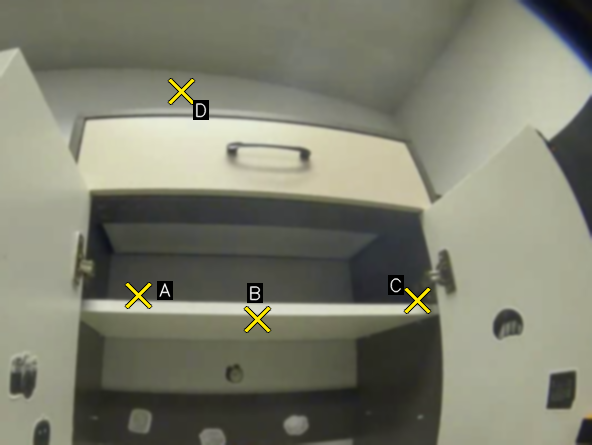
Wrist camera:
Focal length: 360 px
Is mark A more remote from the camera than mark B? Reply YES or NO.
YES.
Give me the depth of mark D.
Along the camera's viewing axis, mark D is 65.2 inches out.
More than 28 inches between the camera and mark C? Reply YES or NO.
NO.
